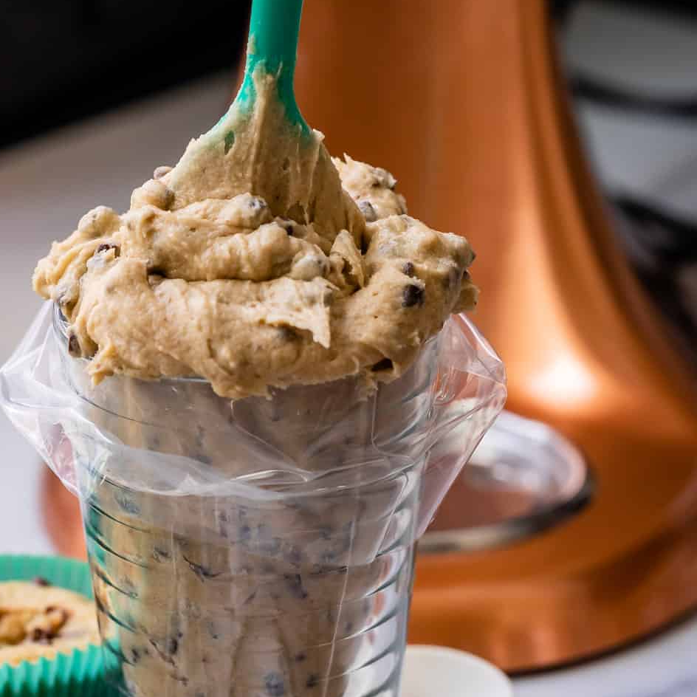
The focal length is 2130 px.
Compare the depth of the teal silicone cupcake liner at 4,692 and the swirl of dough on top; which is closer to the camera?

the swirl of dough on top

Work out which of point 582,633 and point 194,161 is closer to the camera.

point 194,161

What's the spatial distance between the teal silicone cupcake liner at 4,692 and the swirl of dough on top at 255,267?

around 15.3cm

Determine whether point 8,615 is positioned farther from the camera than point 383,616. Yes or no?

yes

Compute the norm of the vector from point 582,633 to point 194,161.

around 26.6cm

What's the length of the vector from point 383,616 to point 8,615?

around 13.5cm

